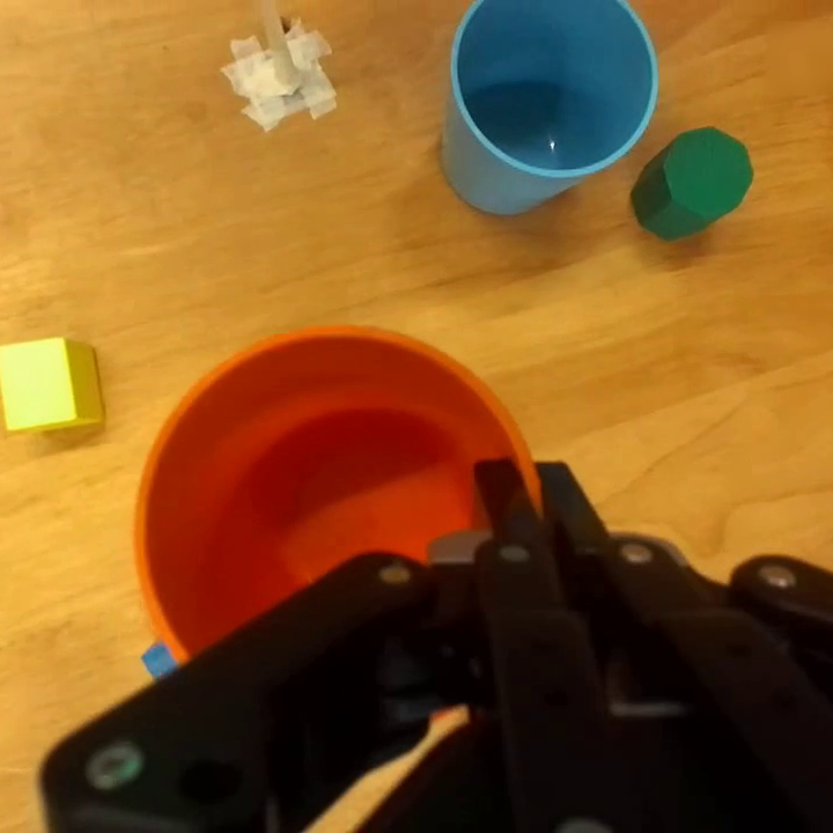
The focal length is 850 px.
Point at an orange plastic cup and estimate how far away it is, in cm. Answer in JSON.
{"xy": [340, 476], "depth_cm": 21.9}
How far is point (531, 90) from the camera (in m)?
0.382
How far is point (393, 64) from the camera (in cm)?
39.2
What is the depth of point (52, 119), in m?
0.379
